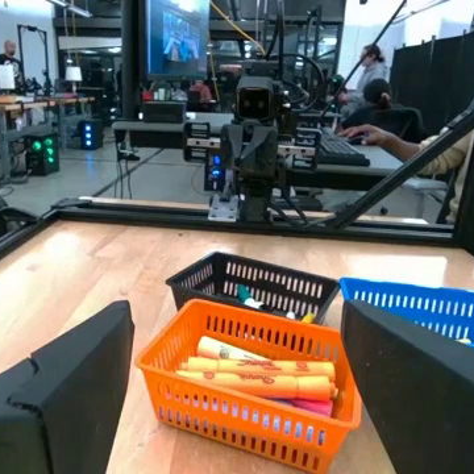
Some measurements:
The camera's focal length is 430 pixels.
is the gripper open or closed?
it's open, with its two fingers spread wide apart.
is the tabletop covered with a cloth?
no, the wooden surface is bare apart from what's sitting on it.
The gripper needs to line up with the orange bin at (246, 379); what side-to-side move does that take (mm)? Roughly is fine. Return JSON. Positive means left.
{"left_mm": -29}
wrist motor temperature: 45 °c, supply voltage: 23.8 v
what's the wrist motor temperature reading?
45 °c
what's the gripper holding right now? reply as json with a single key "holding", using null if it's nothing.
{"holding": null}
